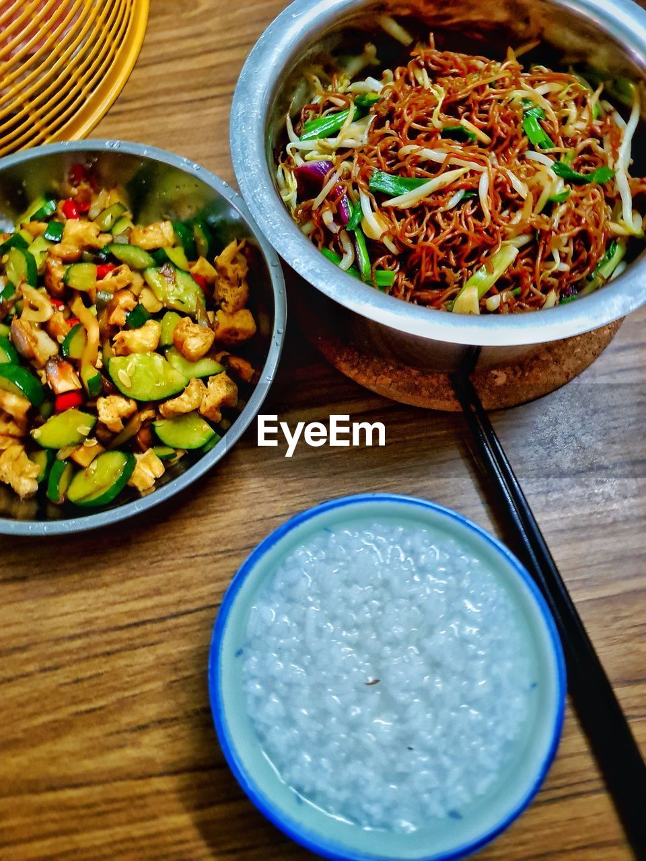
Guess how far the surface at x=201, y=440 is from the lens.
~410 millimetres

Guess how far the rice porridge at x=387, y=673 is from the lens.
~374 millimetres

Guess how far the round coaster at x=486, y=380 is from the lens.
~434 millimetres

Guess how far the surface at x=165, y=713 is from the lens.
~396 millimetres

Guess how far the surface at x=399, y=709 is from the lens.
~371 millimetres

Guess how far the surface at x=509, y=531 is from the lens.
~416 millimetres

